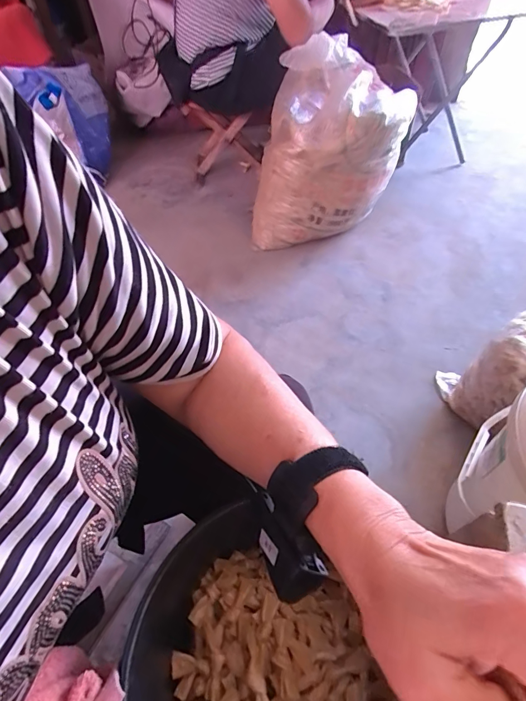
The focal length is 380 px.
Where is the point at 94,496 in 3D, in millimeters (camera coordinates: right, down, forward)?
(-106, 92, 241)

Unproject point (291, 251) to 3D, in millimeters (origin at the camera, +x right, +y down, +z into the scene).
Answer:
(87, -301, 1160)

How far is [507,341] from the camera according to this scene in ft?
2.54

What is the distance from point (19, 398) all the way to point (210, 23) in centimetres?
123.8

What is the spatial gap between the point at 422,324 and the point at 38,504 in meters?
1.01

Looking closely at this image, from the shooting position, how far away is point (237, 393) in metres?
0.29

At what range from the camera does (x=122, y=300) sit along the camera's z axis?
0.765 feet

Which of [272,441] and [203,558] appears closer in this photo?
[272,441]

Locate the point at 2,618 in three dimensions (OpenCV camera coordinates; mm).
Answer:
(-133, 137, 195)

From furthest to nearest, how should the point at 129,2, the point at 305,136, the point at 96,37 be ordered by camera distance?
1. the point at 96,37
2. the point at 129,2
3. the point at 305,136

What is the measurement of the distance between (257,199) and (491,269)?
2.414 feet

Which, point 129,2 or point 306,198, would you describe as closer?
point 306,198

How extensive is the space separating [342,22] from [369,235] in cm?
61.1

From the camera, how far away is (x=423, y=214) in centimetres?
128.8

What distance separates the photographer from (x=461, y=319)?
1.05 metres

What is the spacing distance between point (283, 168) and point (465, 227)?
0.66 m

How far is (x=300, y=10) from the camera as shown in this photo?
933 millimetres

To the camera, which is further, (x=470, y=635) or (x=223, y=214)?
(x=223, y=214)

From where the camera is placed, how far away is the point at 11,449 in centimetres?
18.9

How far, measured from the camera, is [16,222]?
0.18 metres

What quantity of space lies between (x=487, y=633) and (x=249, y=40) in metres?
1.30

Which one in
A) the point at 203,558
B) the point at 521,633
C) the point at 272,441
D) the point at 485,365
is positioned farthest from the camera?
the point at 485,365

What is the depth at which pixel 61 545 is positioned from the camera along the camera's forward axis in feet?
0.73
